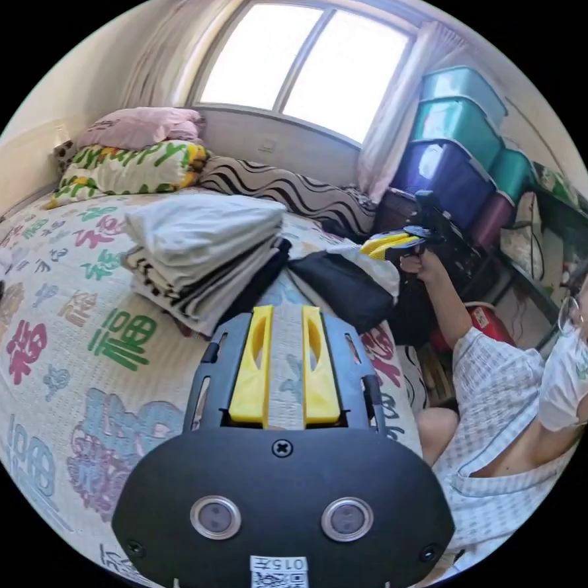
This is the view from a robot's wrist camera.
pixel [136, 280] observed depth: 23.3 cm.
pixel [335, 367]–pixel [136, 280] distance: 31.9 cm.
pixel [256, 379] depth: 7.0 cm.
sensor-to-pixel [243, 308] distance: 30.3 cm.
